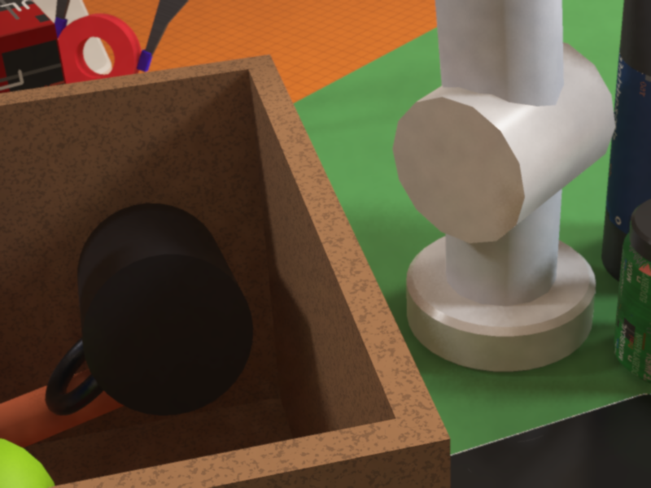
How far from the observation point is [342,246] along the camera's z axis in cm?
47.2

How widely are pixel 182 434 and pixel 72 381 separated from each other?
10.7 centimetres

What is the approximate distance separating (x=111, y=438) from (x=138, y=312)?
19.5 cm

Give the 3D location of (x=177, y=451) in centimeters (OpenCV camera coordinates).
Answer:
(-8.5, 11.9, 69.5)

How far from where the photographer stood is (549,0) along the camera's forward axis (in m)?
0.65

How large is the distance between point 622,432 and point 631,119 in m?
0.20

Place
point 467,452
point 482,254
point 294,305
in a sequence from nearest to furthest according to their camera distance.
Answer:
point 294,305
point 467,452
point 482,254

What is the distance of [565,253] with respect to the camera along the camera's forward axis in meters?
0.79

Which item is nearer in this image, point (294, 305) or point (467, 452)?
point (294, 305)

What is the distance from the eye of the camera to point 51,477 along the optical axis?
2.243 ft

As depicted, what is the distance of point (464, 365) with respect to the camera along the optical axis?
2.440ft

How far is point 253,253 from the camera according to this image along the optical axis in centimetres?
67.0

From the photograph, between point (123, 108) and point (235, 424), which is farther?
point (235, 424)

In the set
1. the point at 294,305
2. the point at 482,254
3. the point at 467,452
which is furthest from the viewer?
the point at 482,254

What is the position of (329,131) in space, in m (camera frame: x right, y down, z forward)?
(0.004, -0.094, 1.014)

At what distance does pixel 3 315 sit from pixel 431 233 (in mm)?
337

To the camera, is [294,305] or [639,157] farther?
[639,157]

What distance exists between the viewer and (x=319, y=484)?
1.233 feet

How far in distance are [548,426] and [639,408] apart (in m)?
0.06

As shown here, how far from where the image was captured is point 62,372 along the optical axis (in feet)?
2.00

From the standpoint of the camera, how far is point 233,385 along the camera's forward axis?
717mm

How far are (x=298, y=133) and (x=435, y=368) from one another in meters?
0.25

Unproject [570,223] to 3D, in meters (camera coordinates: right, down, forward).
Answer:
(0.177, -0.015, 0.878)
